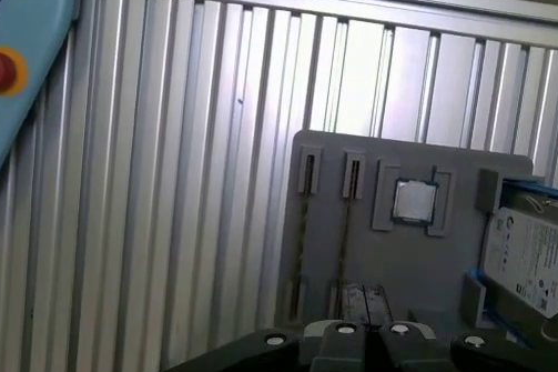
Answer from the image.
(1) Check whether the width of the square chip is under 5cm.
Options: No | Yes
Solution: Yes
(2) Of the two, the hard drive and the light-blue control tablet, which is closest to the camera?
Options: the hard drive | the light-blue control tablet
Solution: the hard drive
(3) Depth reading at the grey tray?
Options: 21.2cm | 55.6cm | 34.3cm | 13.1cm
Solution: 34.3cm
